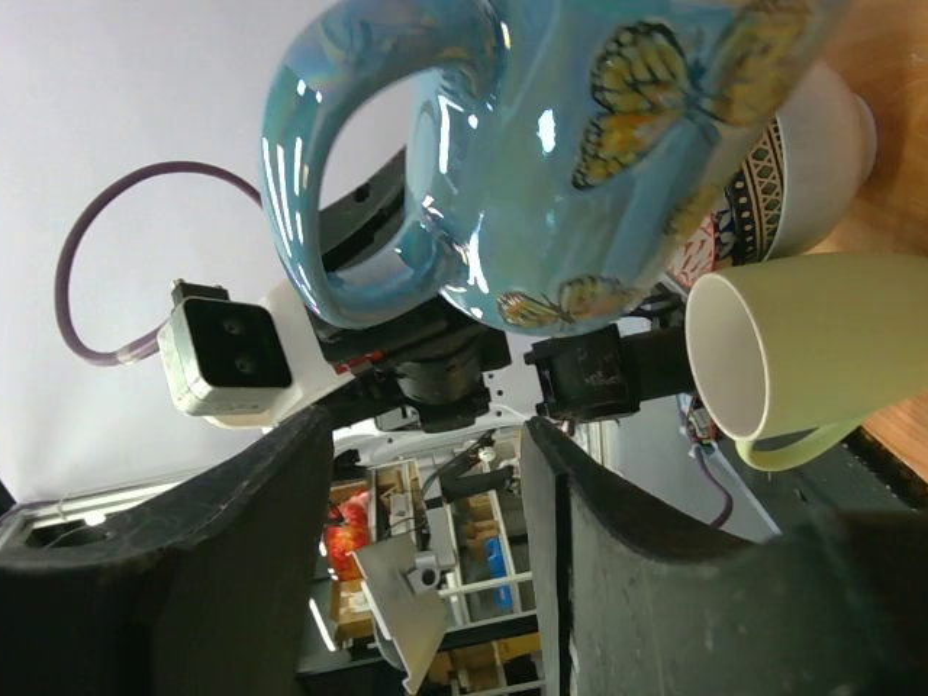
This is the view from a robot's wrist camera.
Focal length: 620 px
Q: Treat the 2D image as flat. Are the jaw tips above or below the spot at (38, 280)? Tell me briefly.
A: In the 2D image, the jaw tips are below the spot at (38, 280).
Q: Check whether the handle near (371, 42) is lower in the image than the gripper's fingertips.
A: No.
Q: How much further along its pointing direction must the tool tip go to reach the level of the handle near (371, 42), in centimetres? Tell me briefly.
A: The handle near (371, 42) is 2.3 centimeters ahead.
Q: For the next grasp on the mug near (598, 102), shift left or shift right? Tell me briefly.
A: Right, I think.
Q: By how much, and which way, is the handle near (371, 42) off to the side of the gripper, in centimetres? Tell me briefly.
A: About 0.7 centimeters to the left.
